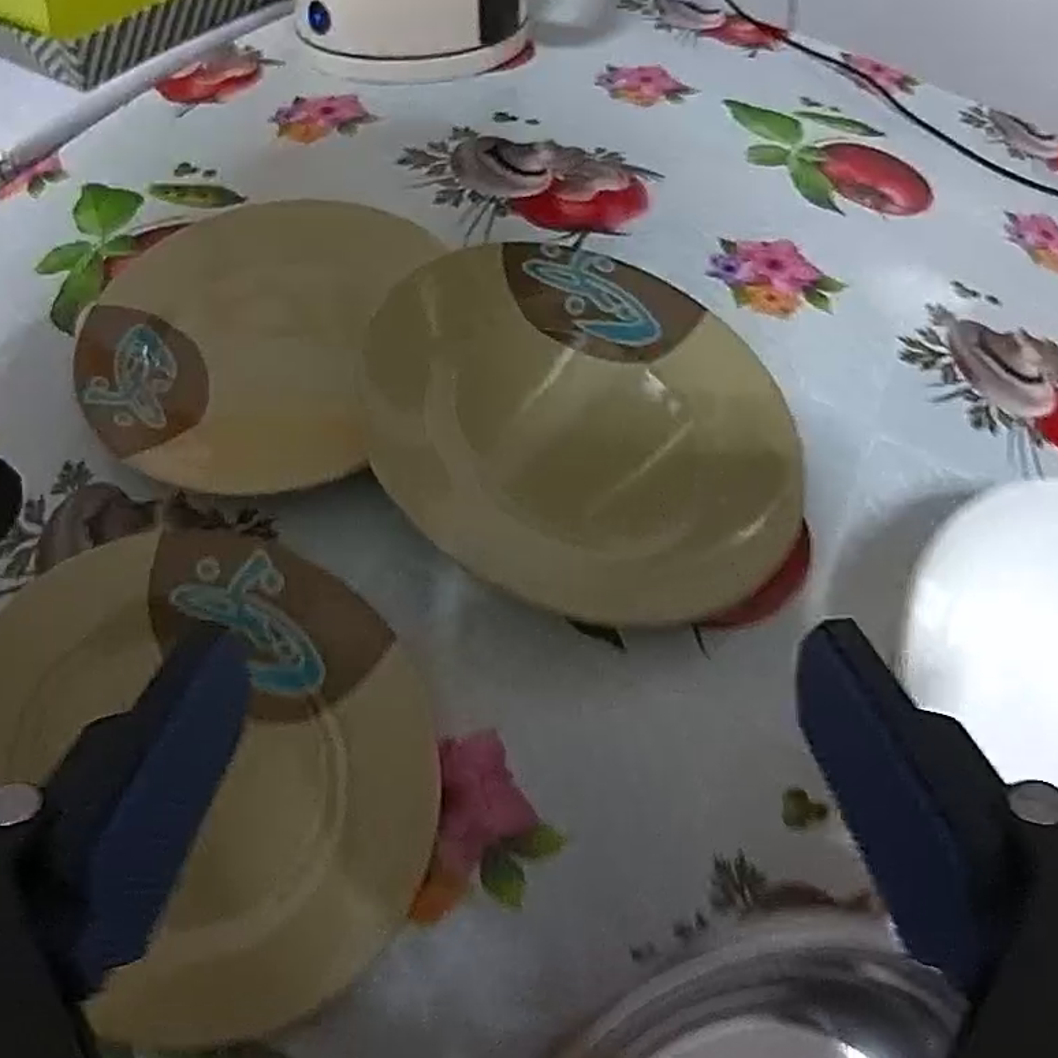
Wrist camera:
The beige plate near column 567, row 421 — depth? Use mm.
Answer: 280 mm.
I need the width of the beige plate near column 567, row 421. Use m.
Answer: 0.146 m wide.
